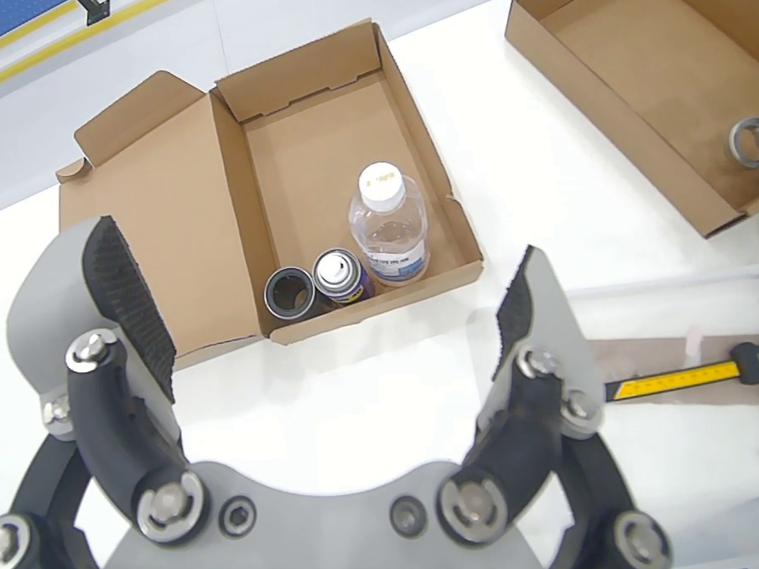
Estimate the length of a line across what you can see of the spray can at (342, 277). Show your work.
True size ≈ 4.1 cm
Endpoints: (321, 292), (360, 265)
Size in the image = √((360 - 321)² + (292 - 265)²) = 47 px
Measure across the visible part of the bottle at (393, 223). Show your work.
True size ≈ 5.9 cm
Endpoints: (350, 226), (427, 222)
Size in the image = √((427 - 350)² + (226 - 222)²) = 77 px
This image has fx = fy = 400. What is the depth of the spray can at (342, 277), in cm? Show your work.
Depth = focal length · true size / size in the image = 400 · 4.1 / 47 = 34.9 cm
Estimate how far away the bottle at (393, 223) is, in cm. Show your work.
Depth = focal length · true size / size in the image = 400 · 5.9 / 77 = 30.6 cm
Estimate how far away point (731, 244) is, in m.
0.37
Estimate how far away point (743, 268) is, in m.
0.36
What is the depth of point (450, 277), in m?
0.36
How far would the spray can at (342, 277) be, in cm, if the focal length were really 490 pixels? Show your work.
Depth = focal length · true size / size in the image = 490 · 4.1 / 47 = 42.7 cm
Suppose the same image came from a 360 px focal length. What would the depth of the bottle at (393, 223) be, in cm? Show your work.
Depth = focal length · true size / size in the image = 360 · 5.9 / 77 = 27.6 cm
